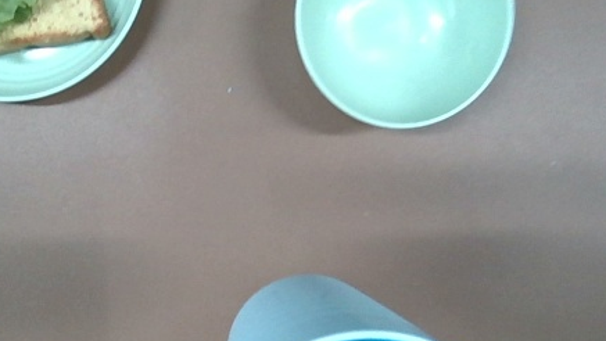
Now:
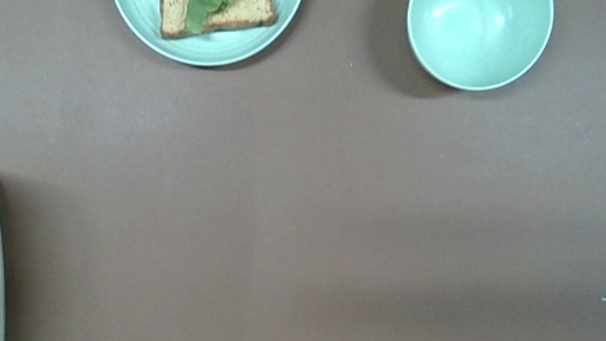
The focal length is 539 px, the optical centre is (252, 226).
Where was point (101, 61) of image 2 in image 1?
out of view
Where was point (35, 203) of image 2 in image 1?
out of view
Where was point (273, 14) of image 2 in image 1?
[106, 22]
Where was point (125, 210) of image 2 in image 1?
out of view
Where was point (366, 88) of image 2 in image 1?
[254, 123]
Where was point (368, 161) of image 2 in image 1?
[262, 227]
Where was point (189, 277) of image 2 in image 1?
out of view
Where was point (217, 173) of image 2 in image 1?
[47, 252]
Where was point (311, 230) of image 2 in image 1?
[187, 326]
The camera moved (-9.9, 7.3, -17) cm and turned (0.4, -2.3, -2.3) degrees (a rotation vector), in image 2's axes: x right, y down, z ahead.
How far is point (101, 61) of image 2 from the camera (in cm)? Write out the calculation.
In image 1: out of view, so can't triangulate
Depth by eye ≈ 56.5 cm
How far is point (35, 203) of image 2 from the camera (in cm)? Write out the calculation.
In image 1: out of view, so can't triangulate
Depth by eye ≈ 58.8 cm
